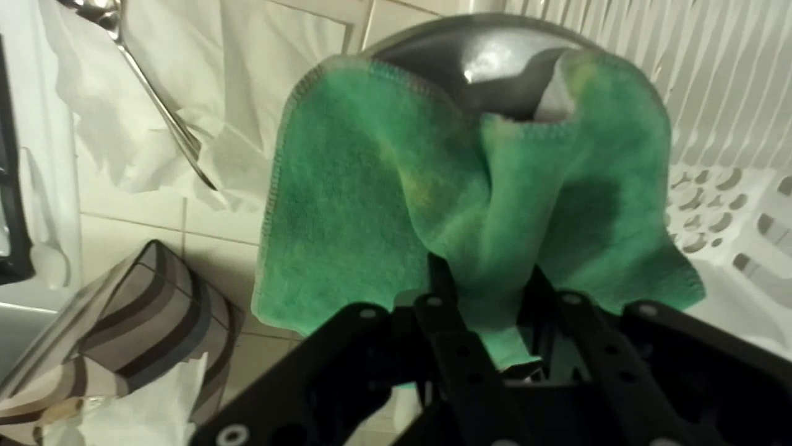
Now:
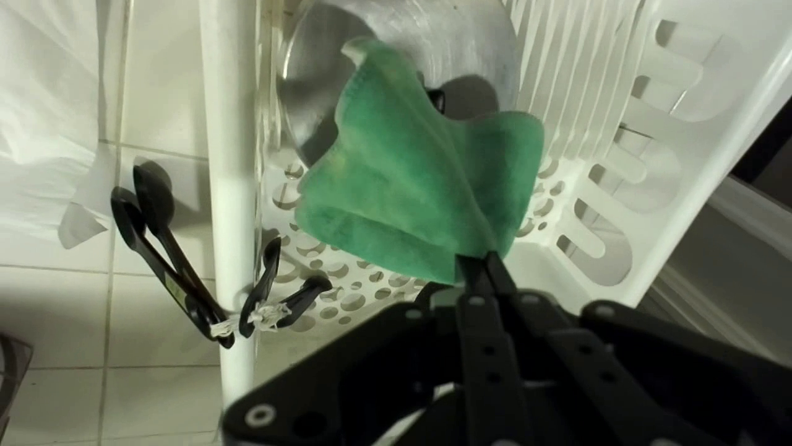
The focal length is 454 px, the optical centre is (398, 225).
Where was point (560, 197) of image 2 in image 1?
[740, 212]
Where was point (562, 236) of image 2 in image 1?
[740, 254]
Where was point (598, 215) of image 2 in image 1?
[787, 231]
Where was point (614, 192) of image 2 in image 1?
out of view
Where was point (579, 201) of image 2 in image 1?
[764, 215]
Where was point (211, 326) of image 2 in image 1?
hidden
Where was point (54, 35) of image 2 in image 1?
[306, 57]
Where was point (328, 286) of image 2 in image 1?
hidden
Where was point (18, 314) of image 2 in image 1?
[239, 284]
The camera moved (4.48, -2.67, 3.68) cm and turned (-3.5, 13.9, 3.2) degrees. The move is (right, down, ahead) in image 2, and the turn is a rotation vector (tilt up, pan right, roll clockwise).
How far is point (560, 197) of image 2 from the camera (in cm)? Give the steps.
Same point in image 1: (740, 212)
Lens distortion: small
With the camera's turn undone = (740, 212) rotated by (3.5, -13.9, -3.2) degrees = (591, 174)
Shift in x = 591 − 560 = 31 px
Pixels from centre = 591 − 398 = 193 px
Depth = (focal length × move right − pixels from centre × move ahead) ÷ shift = (454 × 4.48 − 193 × 3.68) ÷ 31 = (2033.92 − 710.24) ÷ 31 = 1323.68 ÷ 31 = 42.7 cm
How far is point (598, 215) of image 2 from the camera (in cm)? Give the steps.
Same point in image 1: (787, 231)
Lens distortion: small
With the camera's turn undone = (787, 231) rotated by (3.5, -13.9, -3.2) degrees = (626, 189)
Shift in x = 626 − 598 = 28 px
Pixels from centre = 626 − 398 = 228 px
Depth = (focal length × move right − pixels from centre × move ahead) ÷ shift = (454 × 4.48 − 228 × 3.68) ÷ 28 = (2033.92 − 839.04) ÷ 28 = 1194.88 ÷ 28 = 42.7 cm
